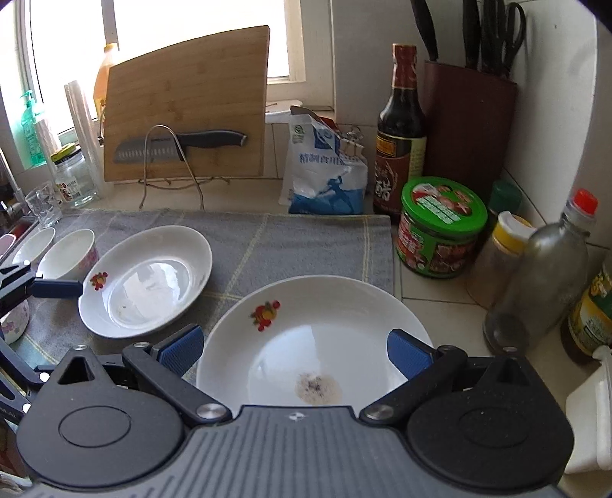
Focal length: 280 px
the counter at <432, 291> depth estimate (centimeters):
28.5
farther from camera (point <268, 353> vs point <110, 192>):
point <110, 192>
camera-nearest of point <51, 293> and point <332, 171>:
point <51, 293>
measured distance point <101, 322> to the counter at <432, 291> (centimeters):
36.3
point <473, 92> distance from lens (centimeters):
23.6
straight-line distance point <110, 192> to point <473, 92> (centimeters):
70.9
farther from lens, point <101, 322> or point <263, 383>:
point <101, 322>
